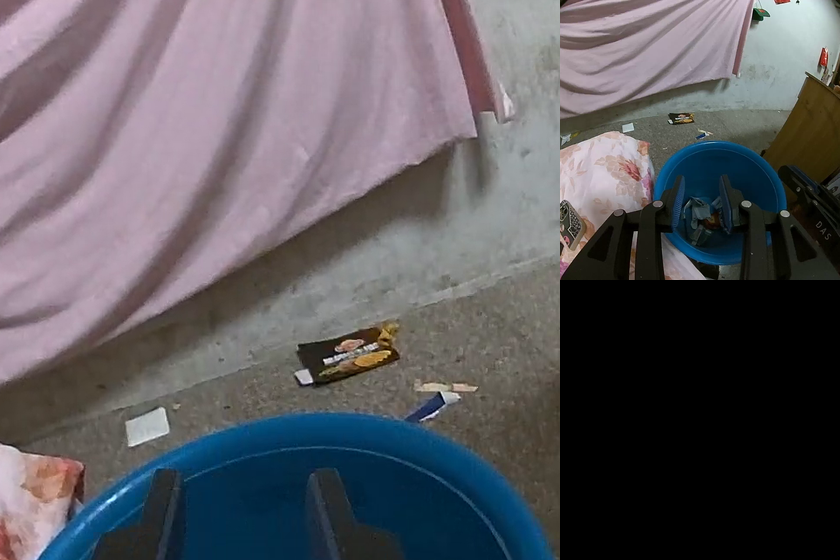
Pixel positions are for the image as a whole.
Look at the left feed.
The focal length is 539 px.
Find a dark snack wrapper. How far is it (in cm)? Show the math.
Pixel: (350, 354)
Opposite edges: (300, 368), (395, 343)
Apparent size = √((395 − 300)² + (368 − 343)²) = 98 px
Real size ≈ 21.3 cm
Depth = focal length × real size ÷ apparent size = 539 × 21.3 ÷ 98 = 117.2 cm
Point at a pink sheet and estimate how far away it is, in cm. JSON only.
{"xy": [66, 114], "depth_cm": 87.8}
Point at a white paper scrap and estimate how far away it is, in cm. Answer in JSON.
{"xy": [146, 425], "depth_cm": 115.4}
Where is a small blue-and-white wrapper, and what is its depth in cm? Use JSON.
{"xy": [441, 398], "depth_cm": 93.3}
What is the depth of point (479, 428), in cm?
84.0
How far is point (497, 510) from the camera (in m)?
0.208
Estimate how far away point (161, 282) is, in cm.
101.5
